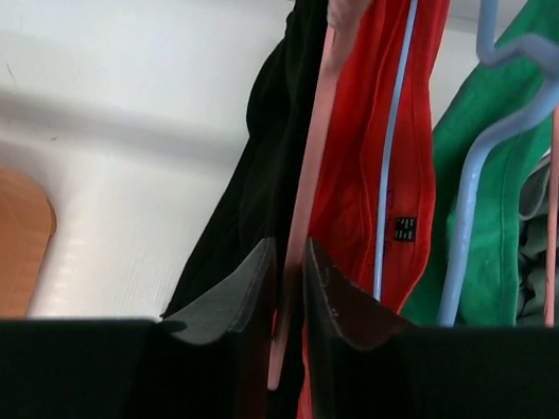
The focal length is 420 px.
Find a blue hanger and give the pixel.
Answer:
(388,133)

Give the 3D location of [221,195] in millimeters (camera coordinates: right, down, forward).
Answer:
(-71, -17, 506)

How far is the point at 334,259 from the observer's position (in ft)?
1.030

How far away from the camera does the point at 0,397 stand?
0.032 meters

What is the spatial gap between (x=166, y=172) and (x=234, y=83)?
146mm

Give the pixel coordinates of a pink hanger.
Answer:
[316,154]

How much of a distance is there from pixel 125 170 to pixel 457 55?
457mm

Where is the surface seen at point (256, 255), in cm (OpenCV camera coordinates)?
(-0.7, 1.4, 12.6)

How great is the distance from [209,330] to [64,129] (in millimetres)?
542

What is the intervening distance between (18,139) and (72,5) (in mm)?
201

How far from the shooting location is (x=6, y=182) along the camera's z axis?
1.322 feet

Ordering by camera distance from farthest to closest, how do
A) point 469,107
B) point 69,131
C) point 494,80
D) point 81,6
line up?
point 81,6 > point 69,131 > point 469,107 > point 494,80

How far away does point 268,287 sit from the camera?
0.116 m

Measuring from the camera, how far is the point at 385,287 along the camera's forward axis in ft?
0.860

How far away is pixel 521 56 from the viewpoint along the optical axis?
0.695 feet

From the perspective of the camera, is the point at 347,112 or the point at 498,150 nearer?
the point at 498,150

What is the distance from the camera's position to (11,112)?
1.761 feet

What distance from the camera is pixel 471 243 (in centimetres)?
26.5

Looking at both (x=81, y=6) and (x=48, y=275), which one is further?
(x=81, y=6)
